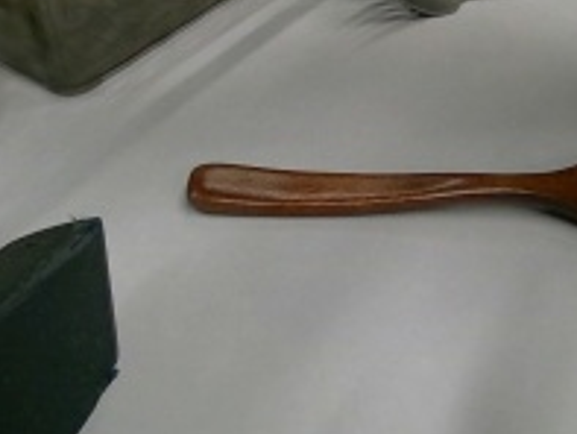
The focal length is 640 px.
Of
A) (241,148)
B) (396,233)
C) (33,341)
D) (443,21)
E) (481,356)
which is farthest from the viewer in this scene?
(443,21)

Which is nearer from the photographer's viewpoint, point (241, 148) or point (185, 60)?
point (241, 148)

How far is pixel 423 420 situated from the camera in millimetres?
152

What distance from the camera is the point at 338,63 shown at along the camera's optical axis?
0.250 m

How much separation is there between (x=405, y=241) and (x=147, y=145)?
9.1cm

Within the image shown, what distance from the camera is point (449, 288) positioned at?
0.179 m

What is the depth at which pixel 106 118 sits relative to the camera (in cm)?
22.4

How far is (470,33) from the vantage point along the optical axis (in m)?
0.267

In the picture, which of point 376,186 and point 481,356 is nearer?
point 481,356

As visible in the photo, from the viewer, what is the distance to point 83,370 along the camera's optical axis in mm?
83

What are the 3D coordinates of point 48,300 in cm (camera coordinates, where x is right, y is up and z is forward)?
(-2.7, -0.9, 7.5)

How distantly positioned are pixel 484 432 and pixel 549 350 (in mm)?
32

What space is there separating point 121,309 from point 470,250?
10.0 cm

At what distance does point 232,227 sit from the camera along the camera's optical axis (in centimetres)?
19.3

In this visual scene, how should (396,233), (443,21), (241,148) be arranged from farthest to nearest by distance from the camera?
(443,21) → (241,148) → (396,233)

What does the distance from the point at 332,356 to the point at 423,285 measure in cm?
3.5

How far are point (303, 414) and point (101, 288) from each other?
84 mm

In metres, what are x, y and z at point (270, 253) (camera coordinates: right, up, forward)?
(-0.005, -0.011, 0.187)

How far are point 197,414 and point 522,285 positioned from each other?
96mm

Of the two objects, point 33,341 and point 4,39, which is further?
point 4,39

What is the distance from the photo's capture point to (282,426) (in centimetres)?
15.2

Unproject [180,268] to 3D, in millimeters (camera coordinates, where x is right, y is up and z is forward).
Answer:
(-30, -14, 183)

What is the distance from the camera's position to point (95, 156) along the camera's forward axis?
21.2 centimetres
